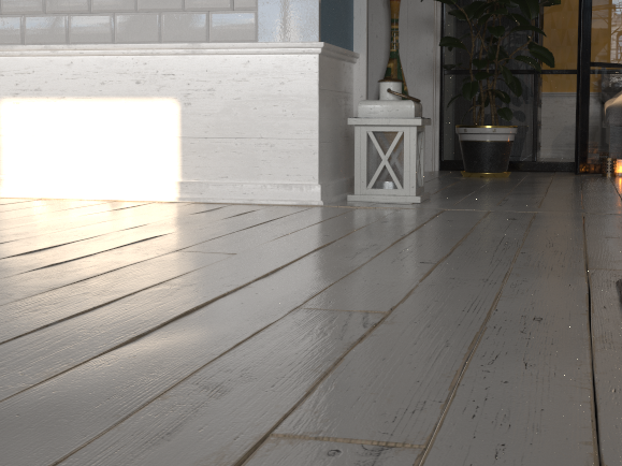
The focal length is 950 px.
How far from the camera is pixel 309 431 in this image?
3.11ft

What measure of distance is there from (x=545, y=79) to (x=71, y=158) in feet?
10.8

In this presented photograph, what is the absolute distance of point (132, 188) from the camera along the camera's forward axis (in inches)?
146

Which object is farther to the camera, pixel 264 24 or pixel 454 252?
pixel 264 24

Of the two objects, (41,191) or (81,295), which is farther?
(41,191)

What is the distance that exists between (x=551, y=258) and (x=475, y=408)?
118 cm

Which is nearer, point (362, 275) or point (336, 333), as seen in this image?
point (336, 333)

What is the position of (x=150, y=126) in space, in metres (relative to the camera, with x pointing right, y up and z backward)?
(-0.61, 0.41, -3.67)

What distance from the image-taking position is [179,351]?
128 cm

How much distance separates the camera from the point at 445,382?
1119mm

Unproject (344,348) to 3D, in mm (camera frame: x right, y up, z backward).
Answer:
(46, -156, -1291)

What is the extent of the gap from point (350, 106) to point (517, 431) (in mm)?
3117

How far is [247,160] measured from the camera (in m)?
3.58

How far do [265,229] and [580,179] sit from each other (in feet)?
9.64

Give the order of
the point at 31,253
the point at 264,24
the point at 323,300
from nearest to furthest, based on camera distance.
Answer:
the point at 323,300
the point at 31,253
the point at 264,24

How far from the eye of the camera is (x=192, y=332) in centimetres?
141

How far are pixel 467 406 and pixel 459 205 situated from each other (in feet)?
8.26

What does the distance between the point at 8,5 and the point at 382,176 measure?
160 centimetres

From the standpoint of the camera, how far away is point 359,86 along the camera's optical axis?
13.1 ft

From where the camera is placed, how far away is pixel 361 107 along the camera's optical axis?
365 centimetres

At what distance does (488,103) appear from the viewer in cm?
559

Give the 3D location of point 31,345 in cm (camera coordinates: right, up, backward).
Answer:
(-38, -15, -133)

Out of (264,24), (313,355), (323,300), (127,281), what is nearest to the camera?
(313,355)
